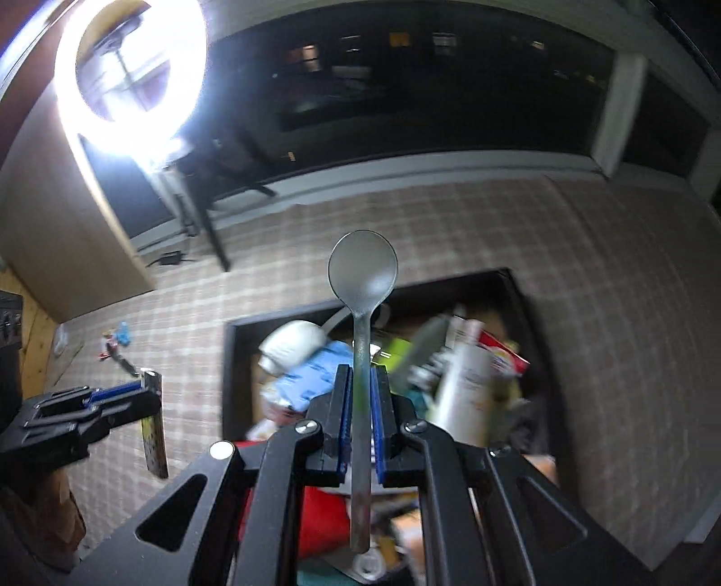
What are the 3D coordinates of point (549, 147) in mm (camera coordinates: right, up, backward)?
(400, 327, -421)

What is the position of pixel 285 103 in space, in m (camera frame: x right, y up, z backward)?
(-0.120, 0.310, -0.344)

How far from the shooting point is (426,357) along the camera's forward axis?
242 mm

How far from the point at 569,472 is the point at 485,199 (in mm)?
395

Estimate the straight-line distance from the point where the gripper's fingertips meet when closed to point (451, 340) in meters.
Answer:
0.150

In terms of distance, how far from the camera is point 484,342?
0.264 m

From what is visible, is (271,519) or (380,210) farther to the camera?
(380,210)

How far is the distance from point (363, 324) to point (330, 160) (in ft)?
1.346

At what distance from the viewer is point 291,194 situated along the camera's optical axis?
44.8 cm

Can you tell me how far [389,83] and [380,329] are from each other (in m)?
0.380

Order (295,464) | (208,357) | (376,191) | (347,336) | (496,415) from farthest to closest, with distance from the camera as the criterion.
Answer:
(376,191), (208,357), (347,336), (496,415), (295,464)

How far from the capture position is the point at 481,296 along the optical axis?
296 millimetres

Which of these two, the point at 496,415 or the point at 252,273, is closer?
the point at 496,415

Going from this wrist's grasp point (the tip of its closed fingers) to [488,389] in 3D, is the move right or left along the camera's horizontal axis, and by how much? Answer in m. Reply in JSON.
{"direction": "right", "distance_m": 0.104}

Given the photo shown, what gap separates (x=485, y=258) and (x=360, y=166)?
0.266m

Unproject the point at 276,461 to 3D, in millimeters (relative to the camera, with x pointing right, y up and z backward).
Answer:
(-22, -42, -60)

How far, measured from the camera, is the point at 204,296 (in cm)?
37.9

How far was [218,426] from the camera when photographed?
0.275 meters

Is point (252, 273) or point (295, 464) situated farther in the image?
point (252, 273)

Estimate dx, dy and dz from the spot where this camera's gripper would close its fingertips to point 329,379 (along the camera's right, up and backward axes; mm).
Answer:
(-30, -34, -109)

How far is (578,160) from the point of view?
414mm

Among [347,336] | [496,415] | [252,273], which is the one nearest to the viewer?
[496,415]

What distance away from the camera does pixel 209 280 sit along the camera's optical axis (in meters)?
0.393

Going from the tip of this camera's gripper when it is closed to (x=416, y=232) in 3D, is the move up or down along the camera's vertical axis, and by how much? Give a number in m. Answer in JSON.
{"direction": "up", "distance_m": 0.132}

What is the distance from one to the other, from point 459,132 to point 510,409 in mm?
459

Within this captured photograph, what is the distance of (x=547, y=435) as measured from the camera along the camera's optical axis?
7.28 inches

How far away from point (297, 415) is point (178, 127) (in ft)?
1.194
